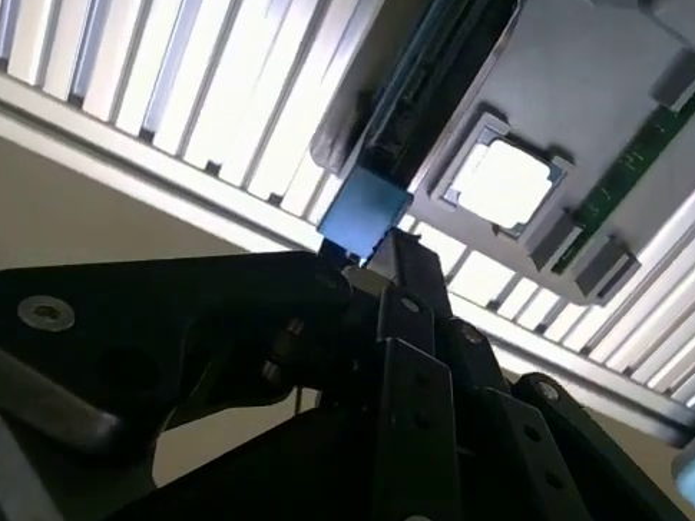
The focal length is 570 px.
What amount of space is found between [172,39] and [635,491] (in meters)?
0.312

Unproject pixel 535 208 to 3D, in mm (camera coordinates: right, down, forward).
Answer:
(109, -30, 324)

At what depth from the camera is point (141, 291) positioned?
89mm

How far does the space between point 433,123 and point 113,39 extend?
0.762 ft

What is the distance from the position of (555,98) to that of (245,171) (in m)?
0.182

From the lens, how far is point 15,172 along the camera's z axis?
0.368m

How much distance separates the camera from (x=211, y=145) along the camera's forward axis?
1.136 feet

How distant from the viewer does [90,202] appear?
374mm

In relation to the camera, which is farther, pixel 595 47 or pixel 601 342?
pixel 601 342

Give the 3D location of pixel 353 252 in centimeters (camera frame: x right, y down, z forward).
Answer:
(0.2, -0.2, 18.4)

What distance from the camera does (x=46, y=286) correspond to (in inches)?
3.21

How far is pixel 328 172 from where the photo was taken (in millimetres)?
343

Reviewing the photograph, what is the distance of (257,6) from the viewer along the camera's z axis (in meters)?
0.305

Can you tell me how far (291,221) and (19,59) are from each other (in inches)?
6.89

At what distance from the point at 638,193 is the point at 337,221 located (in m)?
0.223

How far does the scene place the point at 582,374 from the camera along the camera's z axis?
39.8cm

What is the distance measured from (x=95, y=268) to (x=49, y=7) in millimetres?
290

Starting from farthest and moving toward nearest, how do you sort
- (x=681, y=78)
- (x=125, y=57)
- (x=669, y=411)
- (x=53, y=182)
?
(x=669, y=411), (x=53, y=182), (x=125, y=57), (x=681, y=78)

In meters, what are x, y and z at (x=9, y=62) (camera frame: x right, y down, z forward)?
(-0.190, -0.111, 0.335)

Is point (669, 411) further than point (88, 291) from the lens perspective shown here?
Yes

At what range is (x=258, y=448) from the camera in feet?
0.253

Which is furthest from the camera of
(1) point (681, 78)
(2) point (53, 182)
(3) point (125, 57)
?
(2) point (53, 182)

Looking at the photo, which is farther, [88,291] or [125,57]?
[125,57]
